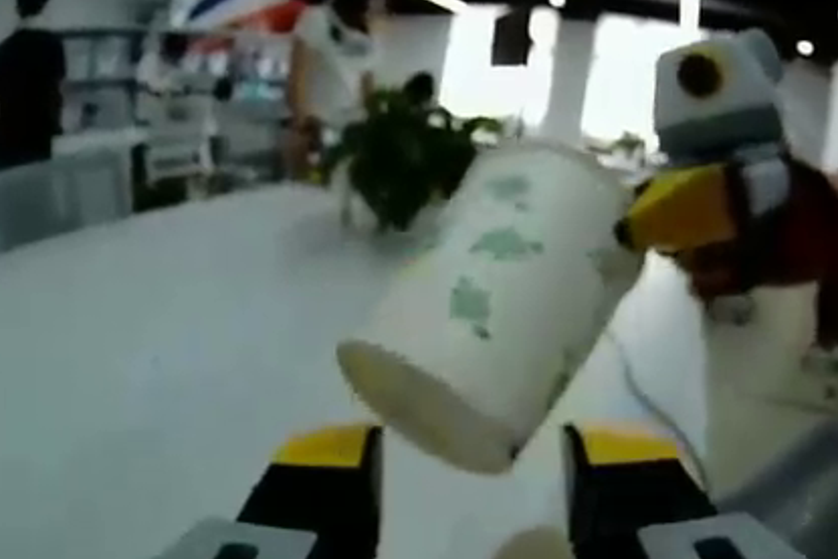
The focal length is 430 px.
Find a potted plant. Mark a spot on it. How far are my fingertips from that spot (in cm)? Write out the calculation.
Where the fingertips would meet: pixel (451, 409), depth ≈ 12.4 cm
Potted plant: pixel (410, 152), depth ≈ 73.7 cm
Forward = object depth - fingertip depth = 73.7 - 12.4 = 61.3 cm
Right of the fingertips ≈ -8.3 cm
Down from the fingertips ≈ -21.0 cm
Total distance = sqrt(forward^2 + right^2 + down^2) = sqrt(61.3^2 + (-8.3)^2 + (-21.0)^2) = 65.3 cm
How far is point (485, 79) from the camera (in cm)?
559.5
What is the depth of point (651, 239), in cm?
12.6
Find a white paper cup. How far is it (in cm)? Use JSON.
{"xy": [501, 315], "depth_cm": 9.9}
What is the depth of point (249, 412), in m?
0.37
